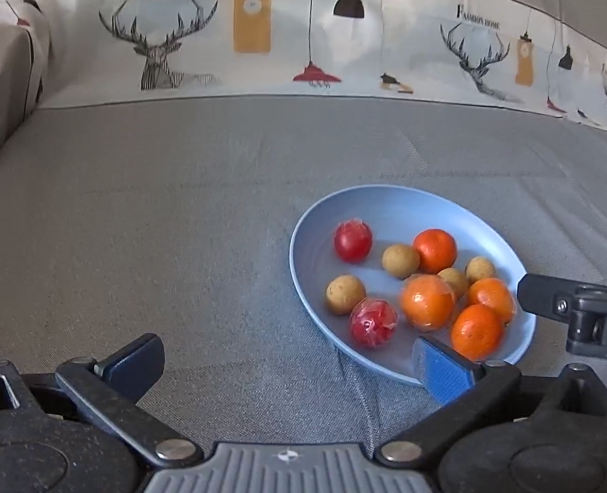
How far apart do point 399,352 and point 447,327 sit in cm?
4.3

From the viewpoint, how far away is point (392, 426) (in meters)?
0.207

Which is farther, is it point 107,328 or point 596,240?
point 596,240

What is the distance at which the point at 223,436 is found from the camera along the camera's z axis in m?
0.192

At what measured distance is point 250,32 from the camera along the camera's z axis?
0.553m

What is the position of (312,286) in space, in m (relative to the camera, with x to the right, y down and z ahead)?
(0.006, 0.028, 0.270)

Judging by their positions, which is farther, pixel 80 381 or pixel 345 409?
pixel 345 409

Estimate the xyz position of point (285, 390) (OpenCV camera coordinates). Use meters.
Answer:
(-0.010, 0.086, 0.218)

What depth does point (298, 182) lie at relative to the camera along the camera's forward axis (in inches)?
14.88

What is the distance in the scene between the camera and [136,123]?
0.427 metres

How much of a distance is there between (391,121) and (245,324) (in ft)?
1.249

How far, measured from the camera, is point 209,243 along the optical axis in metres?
0.301

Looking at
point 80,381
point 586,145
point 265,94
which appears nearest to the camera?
point 80,381

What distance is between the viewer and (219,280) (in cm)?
27.6

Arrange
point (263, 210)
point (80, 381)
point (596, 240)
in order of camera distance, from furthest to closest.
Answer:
point (596, 240) → point (263, 210) → point (80, 381)

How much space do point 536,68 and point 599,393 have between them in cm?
91.7

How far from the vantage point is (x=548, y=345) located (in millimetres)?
262

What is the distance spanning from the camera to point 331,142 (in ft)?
1.458

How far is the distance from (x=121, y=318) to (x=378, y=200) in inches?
9.24

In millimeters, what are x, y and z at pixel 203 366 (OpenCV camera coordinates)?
(-61, 74, 224)

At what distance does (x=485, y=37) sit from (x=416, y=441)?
0.834 metres

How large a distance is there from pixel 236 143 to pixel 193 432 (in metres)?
0.315
